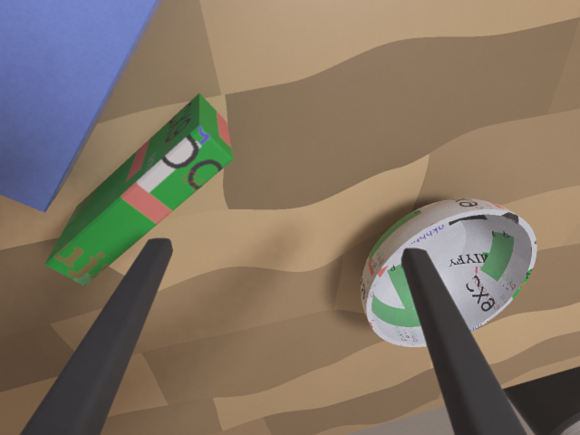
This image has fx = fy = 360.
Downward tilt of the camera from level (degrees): 55 deg
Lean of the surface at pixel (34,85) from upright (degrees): 90 deg
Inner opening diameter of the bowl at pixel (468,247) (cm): 8.2 centimeters
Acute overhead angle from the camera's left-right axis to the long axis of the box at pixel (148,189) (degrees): 38 deg
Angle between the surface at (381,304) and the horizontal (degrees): 53 deg
